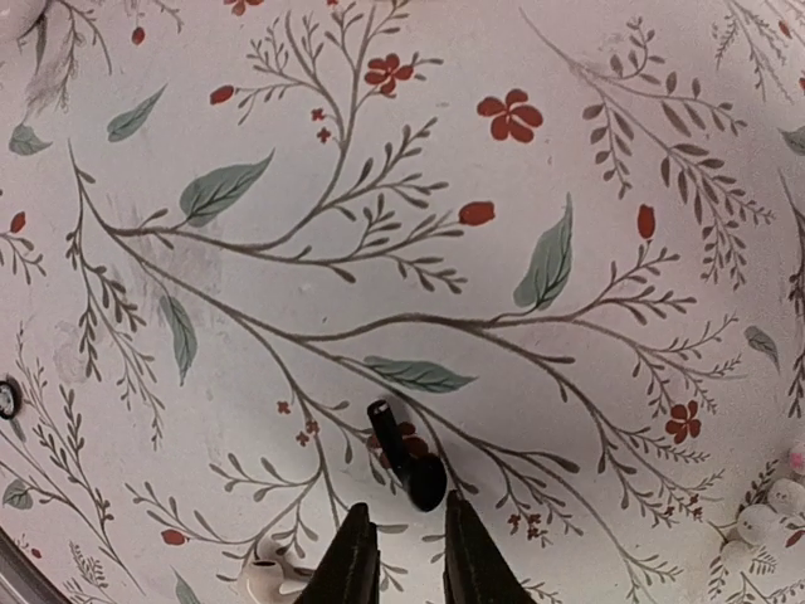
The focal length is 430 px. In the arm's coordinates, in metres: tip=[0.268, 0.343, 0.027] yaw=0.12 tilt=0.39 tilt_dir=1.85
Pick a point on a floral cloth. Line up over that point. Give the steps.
Floral cloth: pixel (604, 379)
Where the gripper would land: (414, 482)
Error right in the image ≈ 0.054 m
Error up in the image ≈ 0.028 m
Image right, in the arm's axes = (cos(yaw), sin(yaw)) = (cos(0.12), sin(0.12)) = (0.993, 0.120)
Image up, in the arm's axes = (-sin(yaw), cos(yaw)) = (-0.120, 0.993)
Move = error right · image right + error up · image up = 0.054 · (0.993, 0.120) + 0.028 · (-0.120, 0.993) = (0.050, 0.034) m
Goal = tip + move = (0.268, 0.343) + (0.050, 0.034) = (0.318, 0.377) m
Distance to move = √(0.050² + 0.034²) = 0.060 m
Lined up already (within 0.02 m)? 0.060 ≥ 0.02, so no
